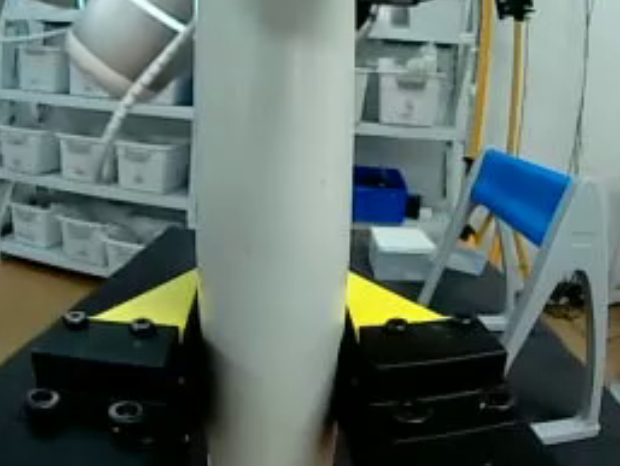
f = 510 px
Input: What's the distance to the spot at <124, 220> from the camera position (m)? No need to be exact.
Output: Somewhere near 2.5 m.
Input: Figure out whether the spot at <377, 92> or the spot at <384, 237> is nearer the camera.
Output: Going with the spot at <384, 237>.
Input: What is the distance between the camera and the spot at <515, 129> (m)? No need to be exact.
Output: It's 2.2 m away.
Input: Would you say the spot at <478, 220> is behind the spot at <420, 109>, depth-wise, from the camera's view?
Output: yes
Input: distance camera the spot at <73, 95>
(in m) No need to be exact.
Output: Around 2.2 m.
